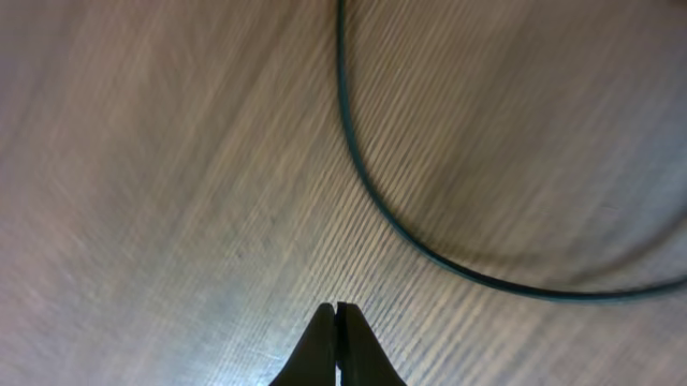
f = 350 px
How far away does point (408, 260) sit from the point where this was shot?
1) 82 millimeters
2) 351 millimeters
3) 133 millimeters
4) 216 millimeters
3) 133 millimeters
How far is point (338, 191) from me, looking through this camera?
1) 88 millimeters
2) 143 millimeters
2) 143 millimeters
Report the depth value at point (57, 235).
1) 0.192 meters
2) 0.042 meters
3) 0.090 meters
1) 0.192 meters
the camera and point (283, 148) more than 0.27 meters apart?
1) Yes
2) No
2) No
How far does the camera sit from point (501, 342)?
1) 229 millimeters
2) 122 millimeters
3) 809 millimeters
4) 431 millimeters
2) 122 millimeters
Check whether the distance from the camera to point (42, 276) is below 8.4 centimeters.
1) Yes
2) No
2) No
